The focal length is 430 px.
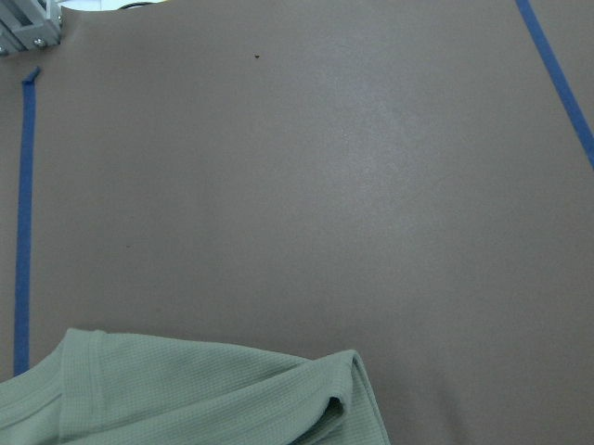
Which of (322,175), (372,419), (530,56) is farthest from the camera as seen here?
(530,56)

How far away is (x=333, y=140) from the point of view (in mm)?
311

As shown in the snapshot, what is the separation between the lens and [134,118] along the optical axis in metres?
0.330

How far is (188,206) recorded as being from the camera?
0.987 feet

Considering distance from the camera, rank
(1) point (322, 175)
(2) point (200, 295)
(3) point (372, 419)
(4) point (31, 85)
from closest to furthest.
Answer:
(3) point (372, 419)
(2) point (200, 295)
(1) point (322, 175)
(4) point (31, 85)

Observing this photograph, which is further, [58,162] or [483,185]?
[58,162]

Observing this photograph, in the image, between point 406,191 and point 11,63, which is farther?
point 11,63

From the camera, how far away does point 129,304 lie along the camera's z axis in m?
0.280

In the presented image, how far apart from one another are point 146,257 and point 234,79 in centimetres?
15.3

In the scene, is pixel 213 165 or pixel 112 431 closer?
pixel 112 431

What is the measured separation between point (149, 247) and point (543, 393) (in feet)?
0.851

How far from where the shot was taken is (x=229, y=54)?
345mm

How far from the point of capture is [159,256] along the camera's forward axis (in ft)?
0.951

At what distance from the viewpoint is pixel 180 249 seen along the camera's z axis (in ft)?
0.953

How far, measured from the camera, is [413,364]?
256 mm

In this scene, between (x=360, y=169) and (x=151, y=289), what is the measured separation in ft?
0.536

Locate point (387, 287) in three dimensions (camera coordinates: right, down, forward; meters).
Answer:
(0.057, 0.042, 0.272)

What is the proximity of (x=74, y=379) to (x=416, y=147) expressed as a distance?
0.888 ft

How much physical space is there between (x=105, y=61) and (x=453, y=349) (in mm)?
339

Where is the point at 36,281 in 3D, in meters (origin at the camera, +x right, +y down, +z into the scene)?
(-0.177, 0.041, 0.290)

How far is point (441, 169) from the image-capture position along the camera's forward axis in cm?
29.7

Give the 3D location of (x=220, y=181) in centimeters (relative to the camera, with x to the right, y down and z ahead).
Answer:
(-5.5, -2.8, 30.6)

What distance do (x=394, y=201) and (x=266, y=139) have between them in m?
0.103
